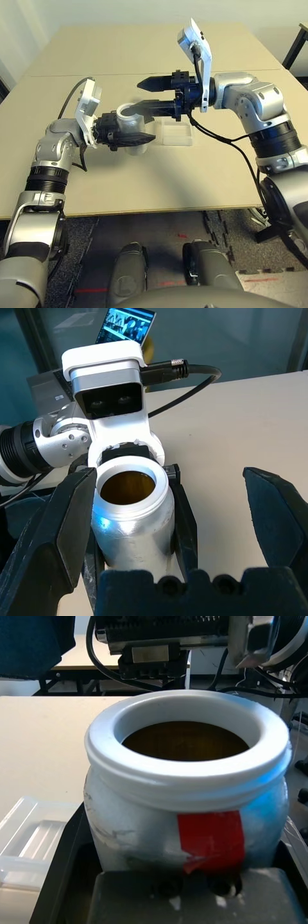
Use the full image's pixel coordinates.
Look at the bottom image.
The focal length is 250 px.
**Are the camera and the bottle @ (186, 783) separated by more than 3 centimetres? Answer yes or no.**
yes

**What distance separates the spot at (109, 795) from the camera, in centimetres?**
6.7

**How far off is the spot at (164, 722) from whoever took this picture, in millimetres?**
93

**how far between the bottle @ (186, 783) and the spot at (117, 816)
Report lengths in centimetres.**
2.1

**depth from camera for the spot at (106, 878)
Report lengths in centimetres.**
6.3

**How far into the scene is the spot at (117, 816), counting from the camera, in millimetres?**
66

